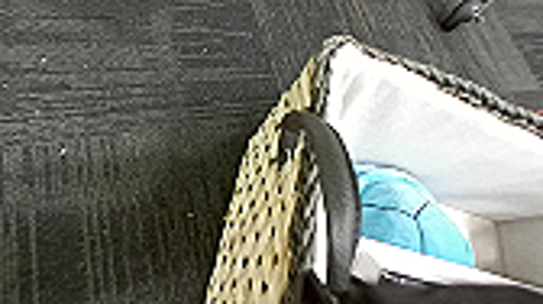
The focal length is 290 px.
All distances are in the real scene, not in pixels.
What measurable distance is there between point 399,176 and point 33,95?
37.6cm

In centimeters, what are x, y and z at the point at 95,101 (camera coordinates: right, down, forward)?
(-18.3, -6.2, 30.7)

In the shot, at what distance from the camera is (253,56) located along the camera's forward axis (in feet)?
1.315

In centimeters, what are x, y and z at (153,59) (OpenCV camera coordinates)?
(-13.7, -12.1, 34.7)

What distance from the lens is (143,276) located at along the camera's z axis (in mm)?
265

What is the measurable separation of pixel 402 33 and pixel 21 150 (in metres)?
0.593

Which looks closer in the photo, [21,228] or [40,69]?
[21,228]

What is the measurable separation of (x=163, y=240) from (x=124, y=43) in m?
0.235

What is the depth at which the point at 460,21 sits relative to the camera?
550mm

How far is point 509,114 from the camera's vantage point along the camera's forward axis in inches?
8.97

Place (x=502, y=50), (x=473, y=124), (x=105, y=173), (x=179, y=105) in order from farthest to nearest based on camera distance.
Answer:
(x=502, y=50), (x=179, y=105), (x=105, y=173), (x=473, y=124)

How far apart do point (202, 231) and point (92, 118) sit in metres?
0.164

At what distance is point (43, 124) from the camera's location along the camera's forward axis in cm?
28.2

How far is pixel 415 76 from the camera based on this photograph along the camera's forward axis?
21.1 centimetres

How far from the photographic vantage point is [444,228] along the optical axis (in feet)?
0.859

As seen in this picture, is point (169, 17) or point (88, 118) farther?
point (169, 17)

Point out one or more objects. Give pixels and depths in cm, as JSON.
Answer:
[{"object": "dark carpet floor", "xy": [121, 147], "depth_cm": 29.9}]

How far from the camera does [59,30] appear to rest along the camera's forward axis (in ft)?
1.053
